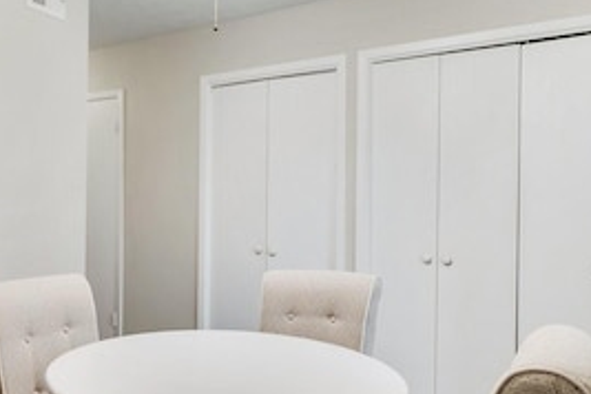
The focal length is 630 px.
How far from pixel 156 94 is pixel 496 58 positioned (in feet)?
7.06

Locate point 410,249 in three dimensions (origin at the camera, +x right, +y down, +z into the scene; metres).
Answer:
(0.56, 0.27, 3.39)

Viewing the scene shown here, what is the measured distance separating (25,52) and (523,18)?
2.31m

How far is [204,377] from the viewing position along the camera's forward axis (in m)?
1.52

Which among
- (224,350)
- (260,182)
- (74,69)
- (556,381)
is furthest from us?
(260,182)

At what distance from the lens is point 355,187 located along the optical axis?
3.50 metres

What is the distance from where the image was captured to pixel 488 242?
10.6ft

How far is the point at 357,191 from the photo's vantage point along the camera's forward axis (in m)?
3.48

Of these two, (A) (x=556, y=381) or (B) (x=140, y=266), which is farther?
(B) (x=140, y=266)

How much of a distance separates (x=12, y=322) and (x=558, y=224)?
2.42 m

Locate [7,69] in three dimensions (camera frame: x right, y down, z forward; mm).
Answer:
(-1290, -570, 2649)

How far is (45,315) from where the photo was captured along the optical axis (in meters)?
1.87

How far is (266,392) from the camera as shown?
4.68 feet

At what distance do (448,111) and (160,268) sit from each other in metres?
2.08

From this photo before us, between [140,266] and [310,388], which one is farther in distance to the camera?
[140,266]

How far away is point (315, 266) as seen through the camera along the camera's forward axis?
11.9 ft

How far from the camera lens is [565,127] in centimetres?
309

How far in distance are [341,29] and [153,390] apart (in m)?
2.65

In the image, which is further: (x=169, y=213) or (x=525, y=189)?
(x=169, y=213)

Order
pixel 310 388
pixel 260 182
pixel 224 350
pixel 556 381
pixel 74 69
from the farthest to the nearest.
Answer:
1. pixel 260 182
2. pixel 74 69
3. pixel 224 350
4. pixel 310 388
5. pixel 556 381

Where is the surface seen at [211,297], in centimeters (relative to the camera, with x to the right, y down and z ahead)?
(-56, 65, 398)

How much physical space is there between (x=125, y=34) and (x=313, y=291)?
261 cm

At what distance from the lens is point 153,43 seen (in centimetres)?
425
